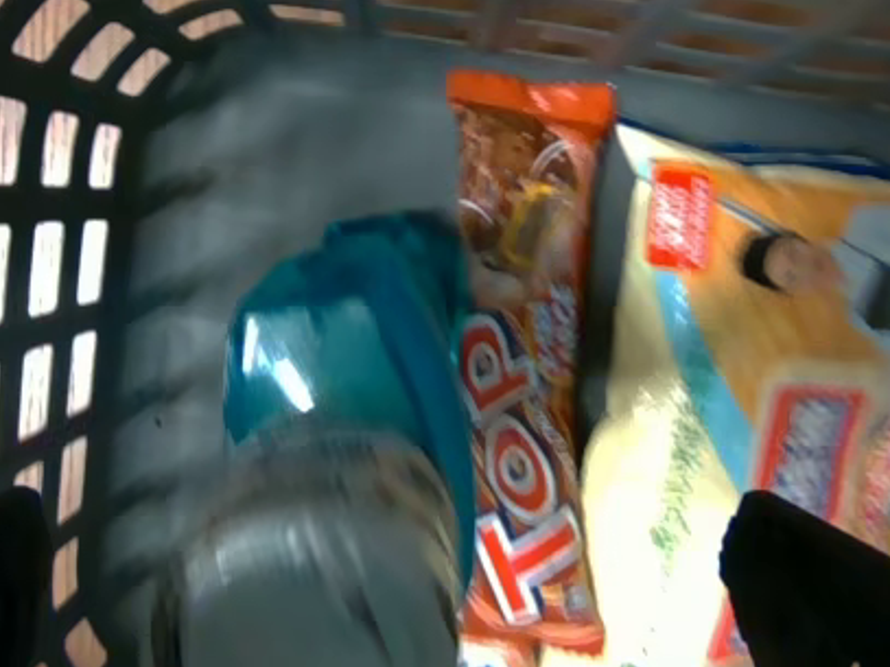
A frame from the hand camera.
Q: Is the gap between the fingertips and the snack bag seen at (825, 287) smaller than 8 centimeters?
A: no
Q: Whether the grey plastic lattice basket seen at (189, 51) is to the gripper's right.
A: no
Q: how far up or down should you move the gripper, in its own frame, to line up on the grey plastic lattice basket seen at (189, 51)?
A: 4.0 centimeters up
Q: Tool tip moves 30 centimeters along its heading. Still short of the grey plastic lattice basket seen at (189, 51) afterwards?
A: no
